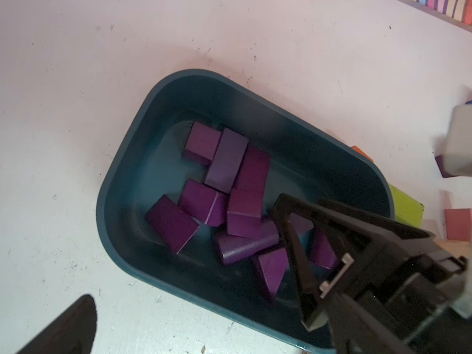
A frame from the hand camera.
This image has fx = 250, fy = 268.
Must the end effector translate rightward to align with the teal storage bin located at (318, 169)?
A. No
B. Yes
B. Yes
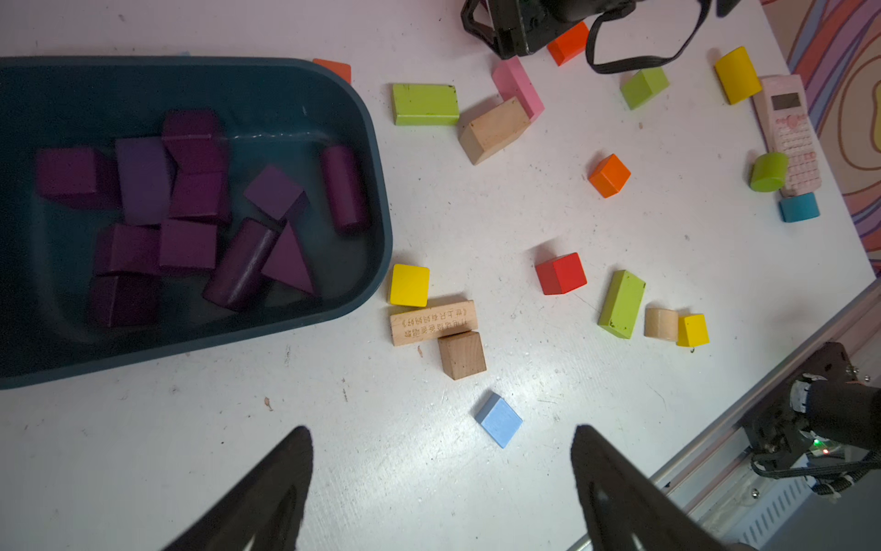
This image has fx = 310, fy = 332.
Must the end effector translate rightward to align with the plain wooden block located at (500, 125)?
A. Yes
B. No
A. Yes
